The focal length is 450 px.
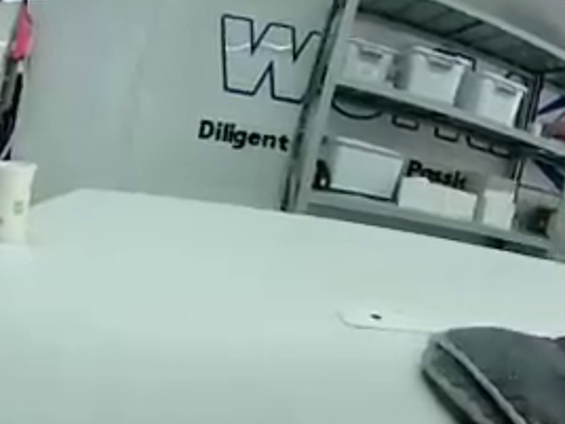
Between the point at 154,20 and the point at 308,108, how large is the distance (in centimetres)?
110.0

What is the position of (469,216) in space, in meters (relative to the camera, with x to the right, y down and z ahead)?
(1.091, 0.004, 2.471)

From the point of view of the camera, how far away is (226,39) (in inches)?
99.02

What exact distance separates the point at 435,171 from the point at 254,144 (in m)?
1.177

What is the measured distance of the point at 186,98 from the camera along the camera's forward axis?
2540 mm

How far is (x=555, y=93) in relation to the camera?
9.128 feet

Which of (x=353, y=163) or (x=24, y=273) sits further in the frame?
(x=353, y=163)

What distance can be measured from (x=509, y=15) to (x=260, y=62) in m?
1.739

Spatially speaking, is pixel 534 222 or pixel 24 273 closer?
pixel 24 273

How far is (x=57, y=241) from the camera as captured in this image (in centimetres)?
49.3

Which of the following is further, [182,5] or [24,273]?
[182,5]

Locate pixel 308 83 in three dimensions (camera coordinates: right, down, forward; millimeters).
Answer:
(124, -773, 2611)

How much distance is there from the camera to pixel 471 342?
282 millimetres

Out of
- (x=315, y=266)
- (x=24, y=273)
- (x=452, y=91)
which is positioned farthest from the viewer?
(x=452, y=91)

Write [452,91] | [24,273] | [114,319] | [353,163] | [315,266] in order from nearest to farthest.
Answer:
[114,319] < [24,273] < [315,266] < [452,91] < [353,163]

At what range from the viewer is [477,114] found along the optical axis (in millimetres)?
2105

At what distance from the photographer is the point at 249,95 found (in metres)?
2.589

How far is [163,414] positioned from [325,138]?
2.296 metres

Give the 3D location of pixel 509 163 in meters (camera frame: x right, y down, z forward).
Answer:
(1.555, -0.393, 2.838)

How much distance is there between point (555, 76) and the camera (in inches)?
102.12

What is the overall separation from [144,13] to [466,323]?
259.1 cm

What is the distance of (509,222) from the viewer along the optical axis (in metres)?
2.521

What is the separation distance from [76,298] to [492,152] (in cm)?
298.0
